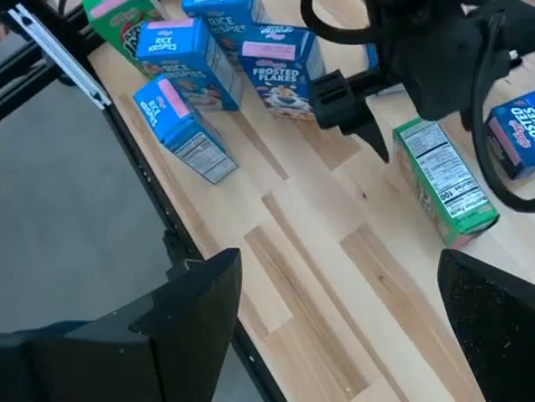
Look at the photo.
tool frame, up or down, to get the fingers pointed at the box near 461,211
down
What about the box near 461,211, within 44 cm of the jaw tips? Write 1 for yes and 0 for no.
1
